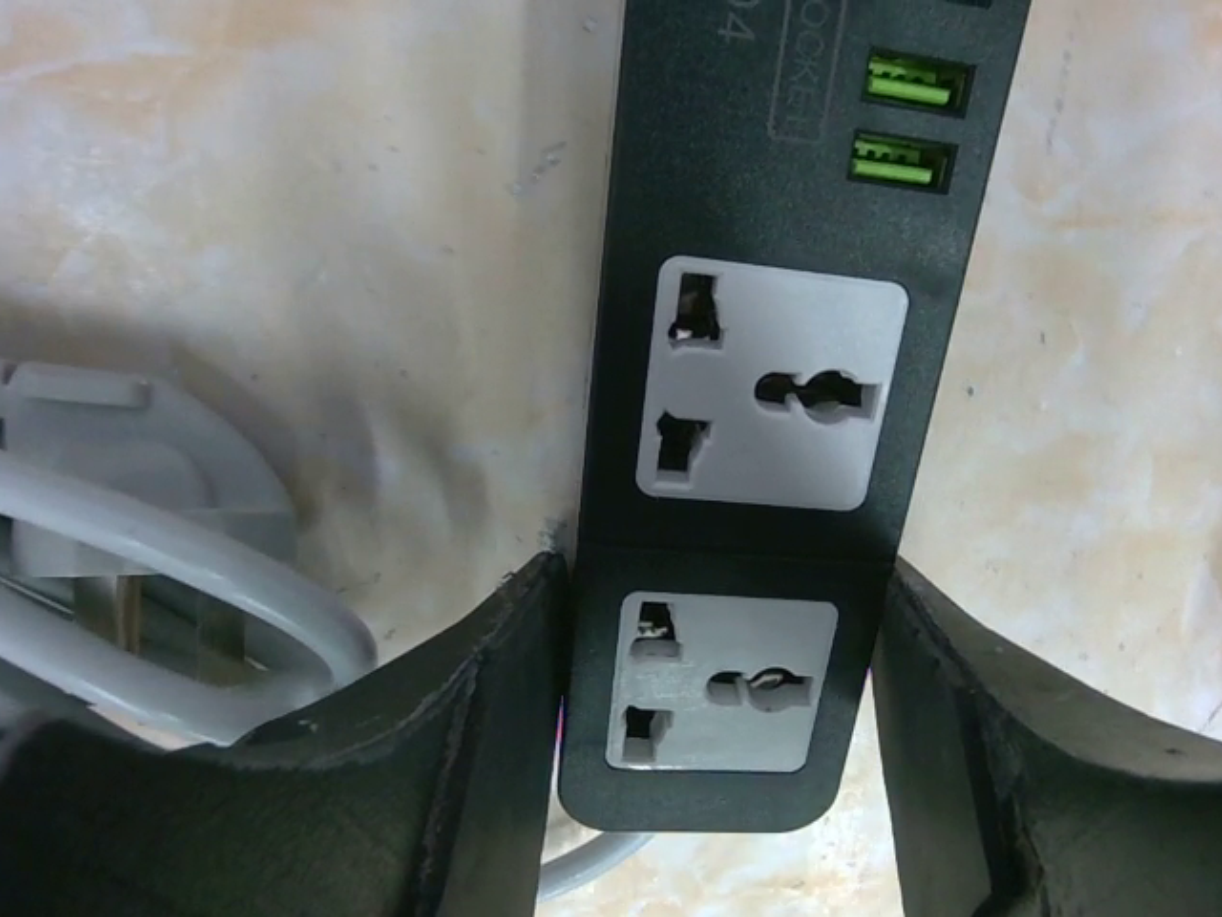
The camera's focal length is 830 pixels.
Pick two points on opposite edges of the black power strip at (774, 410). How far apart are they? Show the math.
Physical size ~ 4.8 cm
Edge pixels: (592, 394), (927, 425)
Size in the image = sqrt((927 - 592)**2 + (425 - 394)**2) = 336 px
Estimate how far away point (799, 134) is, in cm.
10.2
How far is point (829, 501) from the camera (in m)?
0.121
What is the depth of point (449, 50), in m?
0.118
